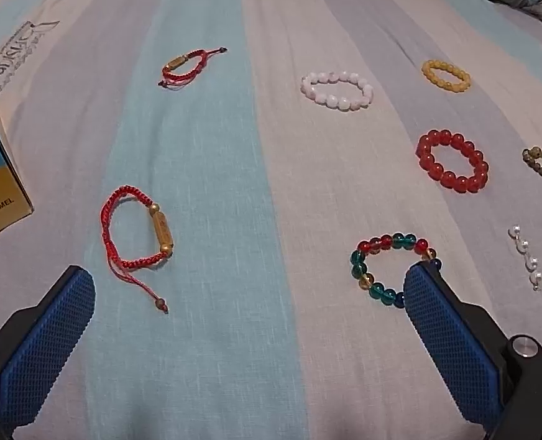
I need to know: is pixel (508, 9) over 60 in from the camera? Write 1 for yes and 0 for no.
0

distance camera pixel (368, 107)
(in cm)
37.3

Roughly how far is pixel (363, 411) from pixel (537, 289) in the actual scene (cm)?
17.6

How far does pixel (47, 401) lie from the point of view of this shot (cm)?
19.2

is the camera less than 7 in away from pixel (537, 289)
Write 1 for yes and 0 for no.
0

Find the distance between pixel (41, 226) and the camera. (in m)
0.261

